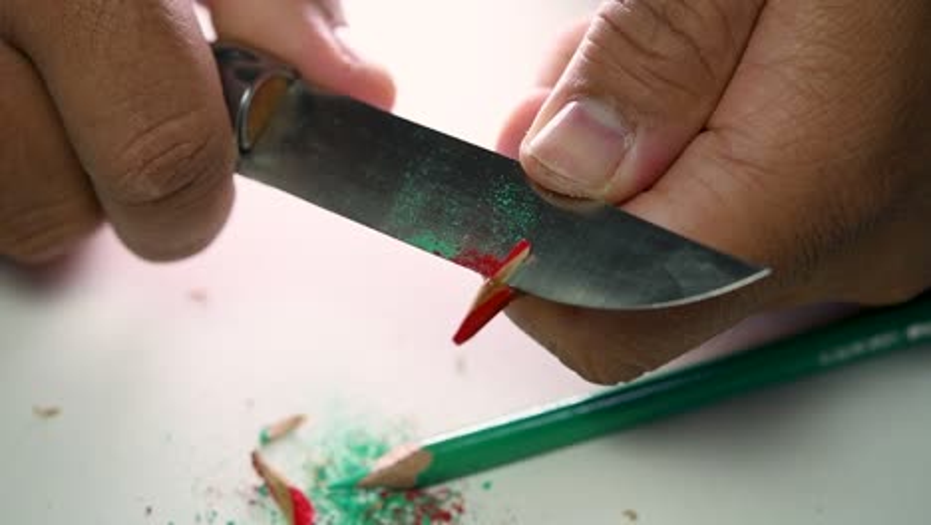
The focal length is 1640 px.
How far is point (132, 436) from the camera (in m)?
0.257
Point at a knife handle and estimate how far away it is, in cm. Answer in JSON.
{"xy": [249, 90], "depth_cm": 25.4}
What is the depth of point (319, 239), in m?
0.292
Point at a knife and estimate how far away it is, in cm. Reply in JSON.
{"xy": [456, 195], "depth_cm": 23.2}
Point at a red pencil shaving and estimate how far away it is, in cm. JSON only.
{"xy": [492, 295], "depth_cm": 23.0}
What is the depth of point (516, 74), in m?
0.327
